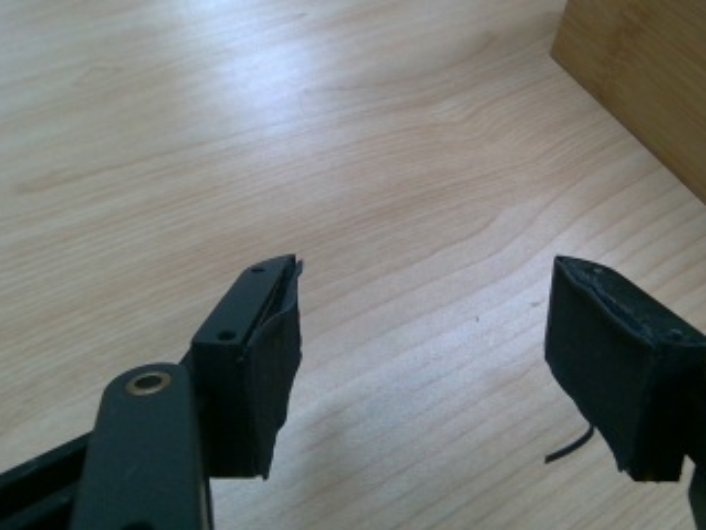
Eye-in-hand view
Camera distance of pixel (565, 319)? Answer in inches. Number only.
3.5
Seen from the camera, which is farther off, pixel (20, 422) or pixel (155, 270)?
pixel (155, 270)
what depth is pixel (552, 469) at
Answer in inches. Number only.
4.8
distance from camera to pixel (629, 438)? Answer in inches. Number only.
2.8
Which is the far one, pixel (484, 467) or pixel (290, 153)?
pixel (290, 153)
